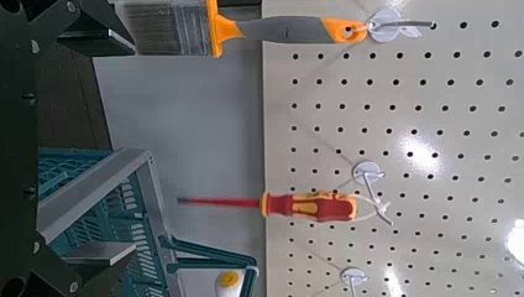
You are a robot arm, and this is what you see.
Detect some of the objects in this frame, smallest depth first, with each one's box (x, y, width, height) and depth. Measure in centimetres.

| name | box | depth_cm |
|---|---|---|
| metal pegboard hook | [366, 9, 69, 33] | 28.0 |
| red and yellow screwdriver | [178, 192, 198, 31] | 28.2 |
| teal plastic basket | [38, 148, 131, 149] | 33.0 |
| metal pegboard hook | [352, 161, 41, 65] | 34.5 |
| metal pegboard hook | [340, 267, 28, 30] | 40.7 |

